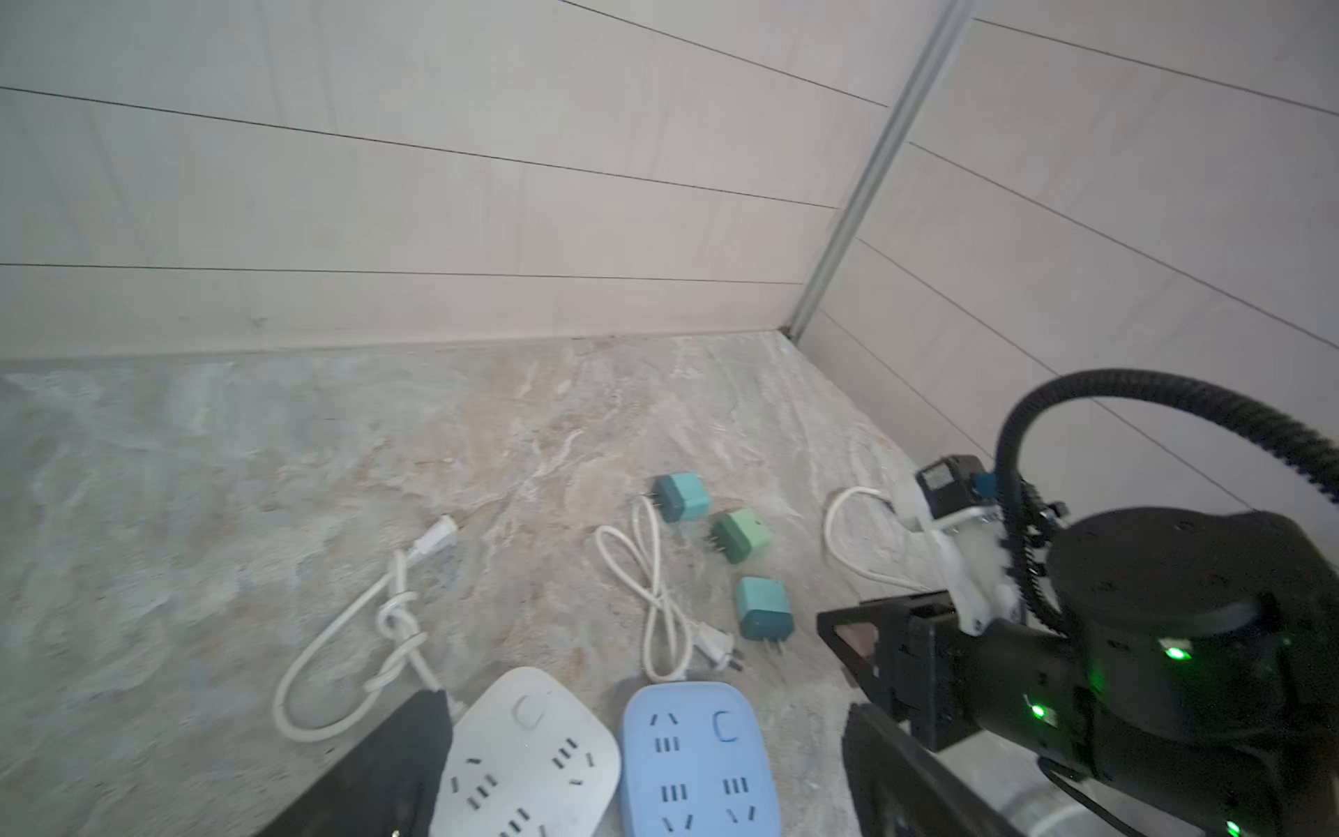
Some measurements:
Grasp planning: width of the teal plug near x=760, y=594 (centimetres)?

roughly 4.6 cm

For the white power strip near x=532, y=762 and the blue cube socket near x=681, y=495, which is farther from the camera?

The blue cube socket is further away.

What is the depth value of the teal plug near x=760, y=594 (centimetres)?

Roughly 41.0 cm from the viewpoint.

